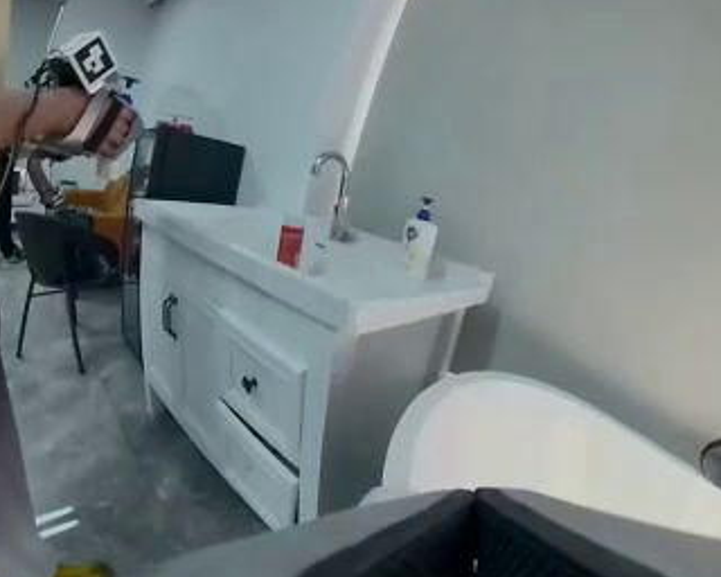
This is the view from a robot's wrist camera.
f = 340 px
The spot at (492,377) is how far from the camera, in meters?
Depth: 0.614 m.
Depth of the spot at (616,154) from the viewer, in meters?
Maybe 0.723 m.
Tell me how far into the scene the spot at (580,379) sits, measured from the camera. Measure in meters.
Roughly 0.803 m.
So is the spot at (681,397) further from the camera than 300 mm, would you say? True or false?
true
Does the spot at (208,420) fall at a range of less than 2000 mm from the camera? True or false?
true
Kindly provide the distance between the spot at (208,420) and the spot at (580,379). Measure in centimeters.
About 105.1 cm, straight-line.
